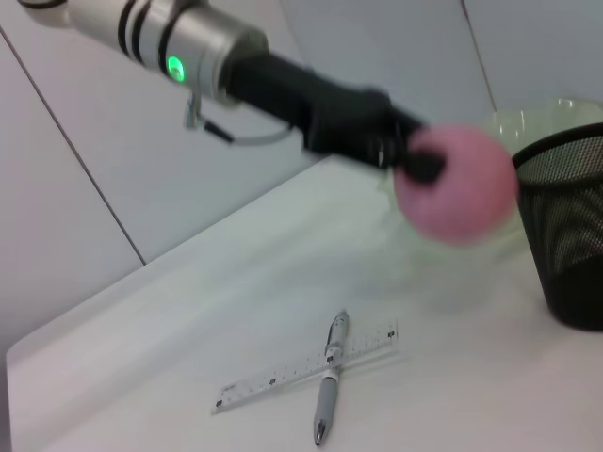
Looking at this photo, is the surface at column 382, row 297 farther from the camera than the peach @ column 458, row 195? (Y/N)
Y

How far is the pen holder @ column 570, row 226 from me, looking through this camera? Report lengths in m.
roughly 0.321 m

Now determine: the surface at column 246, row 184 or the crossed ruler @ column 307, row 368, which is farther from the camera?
the surface at column 246, row 184

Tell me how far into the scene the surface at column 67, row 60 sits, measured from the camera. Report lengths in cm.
roughly 78.2 cm

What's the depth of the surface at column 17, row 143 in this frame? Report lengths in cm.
roughly 77.1 cm

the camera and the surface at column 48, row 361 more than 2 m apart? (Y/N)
N

